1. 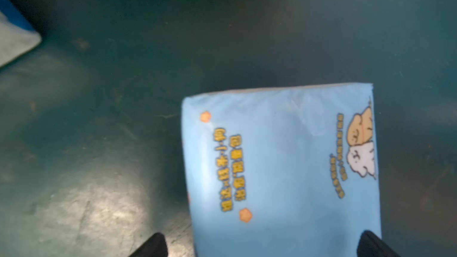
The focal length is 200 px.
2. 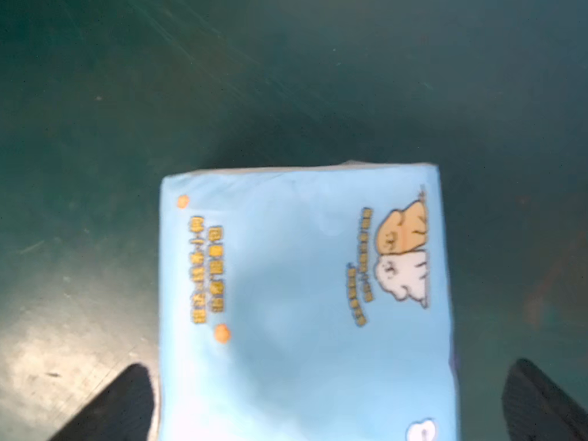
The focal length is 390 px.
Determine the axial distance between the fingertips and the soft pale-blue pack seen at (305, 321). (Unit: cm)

about 2.4 centimeters

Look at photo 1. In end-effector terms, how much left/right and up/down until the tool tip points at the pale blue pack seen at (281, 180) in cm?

right 1.0 centimeters / up 3.3 centimeters

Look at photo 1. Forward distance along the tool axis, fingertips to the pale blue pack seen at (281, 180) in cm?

about 0.7 centimeters

